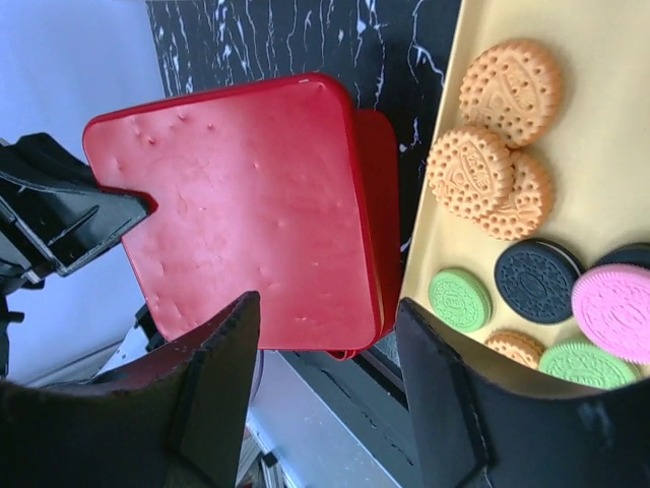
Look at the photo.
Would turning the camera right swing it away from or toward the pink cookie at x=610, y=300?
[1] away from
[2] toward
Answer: [2] toward
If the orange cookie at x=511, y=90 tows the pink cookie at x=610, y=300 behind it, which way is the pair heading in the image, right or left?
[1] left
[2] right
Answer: [1] left
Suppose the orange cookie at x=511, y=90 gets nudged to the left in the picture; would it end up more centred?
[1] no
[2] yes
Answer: [2] yes
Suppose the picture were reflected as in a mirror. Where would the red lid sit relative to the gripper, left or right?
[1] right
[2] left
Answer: [1] right
